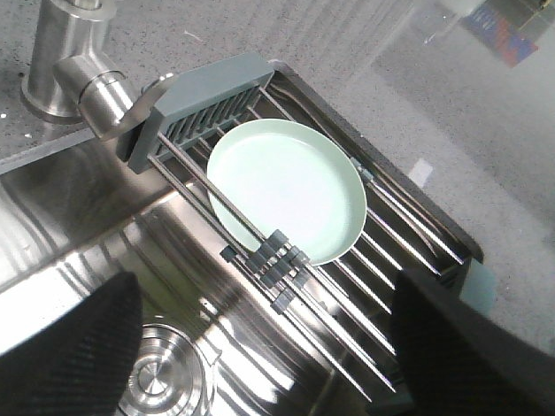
Prompt: Which is closest to the camera between the surface at (371,44) and the surface at (538,96)?
Response: The surface at (371,44)

Prompt: Where along the depth axis is the surface at (537,323), counting from the camera?
Response: 0.497 m

Prompt: Let me know the depth of the surface at (287,22).
Response: 0.628 m

